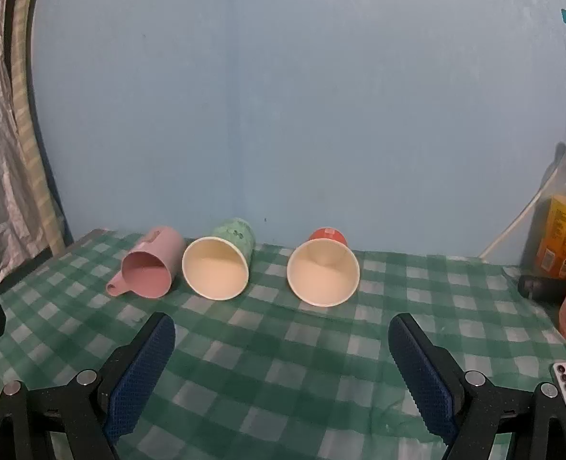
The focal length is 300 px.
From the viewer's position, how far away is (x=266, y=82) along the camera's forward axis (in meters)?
0.402

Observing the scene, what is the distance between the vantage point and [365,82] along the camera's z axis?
1.221ft

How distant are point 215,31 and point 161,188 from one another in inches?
11.65

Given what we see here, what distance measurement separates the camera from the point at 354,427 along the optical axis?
0.203 m

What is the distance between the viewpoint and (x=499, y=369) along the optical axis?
0.231 m

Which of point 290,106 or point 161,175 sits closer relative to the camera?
point 290,106

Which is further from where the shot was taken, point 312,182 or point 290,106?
point 312,182

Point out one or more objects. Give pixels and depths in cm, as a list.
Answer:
- green paper cup (219, 265): 39.5 cm
- red paper cup (324, 270): 36.9 cm
- pink mug (148, 268): 39.7 cm
- green checked cloth (285, 382): 25.3 cm

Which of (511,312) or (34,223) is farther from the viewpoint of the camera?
(34,223)

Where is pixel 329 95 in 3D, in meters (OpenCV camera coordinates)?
(0.067, -0.193, 0.392)

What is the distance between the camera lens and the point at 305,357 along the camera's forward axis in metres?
0.282

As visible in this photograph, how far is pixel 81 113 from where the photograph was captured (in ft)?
1.595

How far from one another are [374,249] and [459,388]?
428 millimetres

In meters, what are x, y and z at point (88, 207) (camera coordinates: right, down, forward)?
(-0.456, -0.057, 0.584)

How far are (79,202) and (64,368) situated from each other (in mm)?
479

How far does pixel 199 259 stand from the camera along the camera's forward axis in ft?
1.232

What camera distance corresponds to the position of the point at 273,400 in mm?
233

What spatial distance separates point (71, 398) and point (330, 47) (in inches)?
17.72
